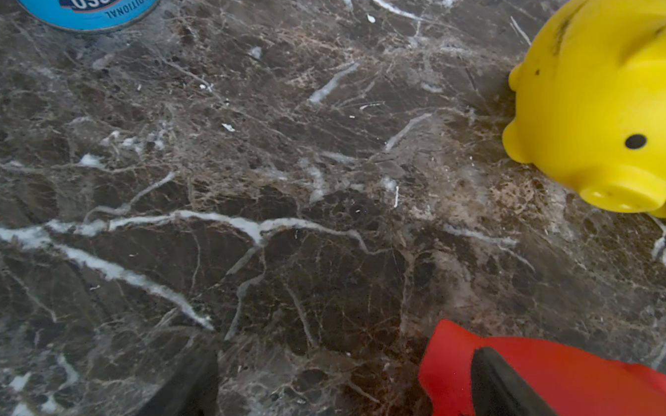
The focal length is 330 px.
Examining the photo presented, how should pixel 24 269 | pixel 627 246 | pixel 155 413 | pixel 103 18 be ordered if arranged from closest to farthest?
pixel 155 413 → pixel 24 269 → pixel 103 18 → pixel 627 246

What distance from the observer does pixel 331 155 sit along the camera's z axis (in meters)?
0.20

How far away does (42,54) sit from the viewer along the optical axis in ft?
0.59

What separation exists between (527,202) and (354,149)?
116mm

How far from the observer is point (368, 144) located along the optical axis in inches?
7.92

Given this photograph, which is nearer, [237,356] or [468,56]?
[237,356]

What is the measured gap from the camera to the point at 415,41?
0.22 metres

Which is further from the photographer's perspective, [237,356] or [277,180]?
[277,180]

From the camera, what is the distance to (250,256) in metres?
0.18

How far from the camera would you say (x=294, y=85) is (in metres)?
0.20

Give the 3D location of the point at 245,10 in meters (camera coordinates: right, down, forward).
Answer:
(-0.056, -0.119, 0.207)

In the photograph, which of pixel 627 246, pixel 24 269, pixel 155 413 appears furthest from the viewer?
pixel 627 246

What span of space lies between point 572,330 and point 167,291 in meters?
0.22

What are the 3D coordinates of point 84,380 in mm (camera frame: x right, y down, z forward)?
(-108, 70, 155)

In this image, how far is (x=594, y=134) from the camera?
150mm

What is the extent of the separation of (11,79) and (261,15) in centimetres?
13.8

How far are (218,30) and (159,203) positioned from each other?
0.347 feet

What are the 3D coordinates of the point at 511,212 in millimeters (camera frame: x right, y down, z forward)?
(112, 2, 207)

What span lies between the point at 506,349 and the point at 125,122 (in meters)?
0.21

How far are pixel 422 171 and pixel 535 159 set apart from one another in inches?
2.53

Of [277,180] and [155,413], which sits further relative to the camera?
[277,180]

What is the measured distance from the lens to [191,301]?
0.17 meters

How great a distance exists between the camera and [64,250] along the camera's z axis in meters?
0.16
